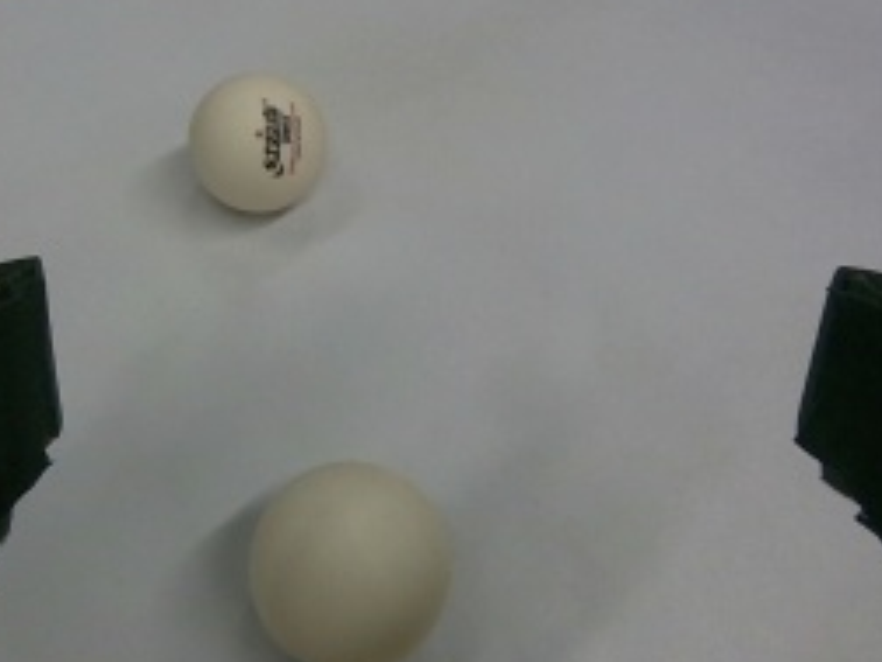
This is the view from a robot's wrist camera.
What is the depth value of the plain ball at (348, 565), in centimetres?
Roughly 13.7 centimetres.
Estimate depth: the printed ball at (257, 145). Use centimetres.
Roughly 20.6 centimetres.
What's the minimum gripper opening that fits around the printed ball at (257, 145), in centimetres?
Roughly 3.8 centimetres.
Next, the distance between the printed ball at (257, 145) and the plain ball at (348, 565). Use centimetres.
Roughly 11.4 centimetres.
